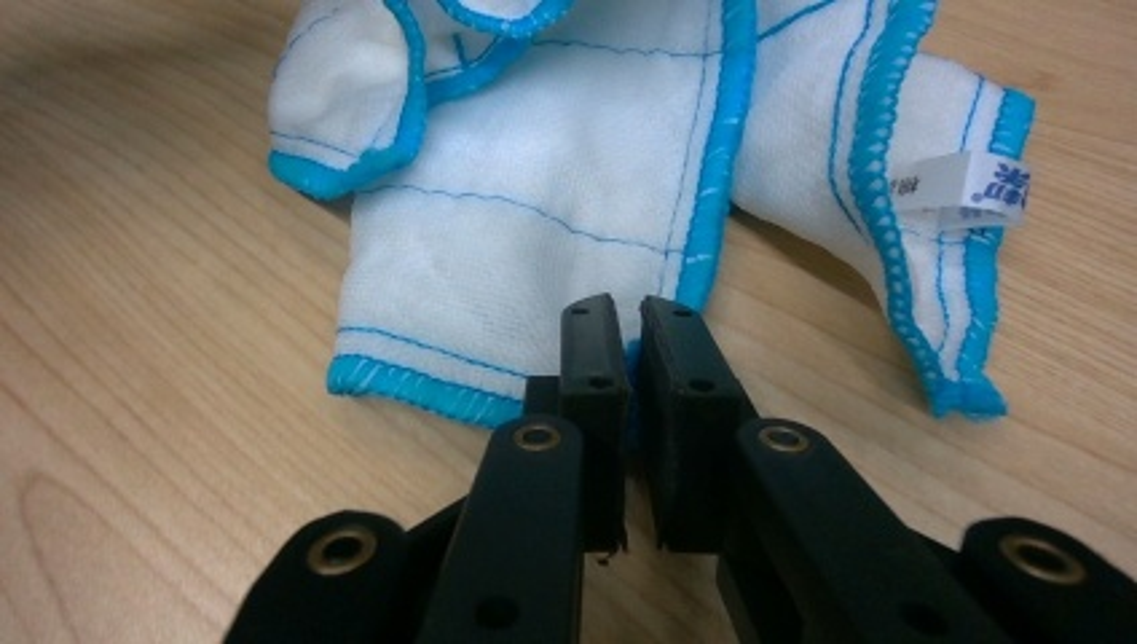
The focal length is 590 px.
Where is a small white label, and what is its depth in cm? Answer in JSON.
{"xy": [964, 189], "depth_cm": 9.0}
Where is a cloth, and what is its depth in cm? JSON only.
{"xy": [867, 108], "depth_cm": 8.2}
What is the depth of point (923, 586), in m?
0.05
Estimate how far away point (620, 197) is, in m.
0.11
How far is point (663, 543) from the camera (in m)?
0.08
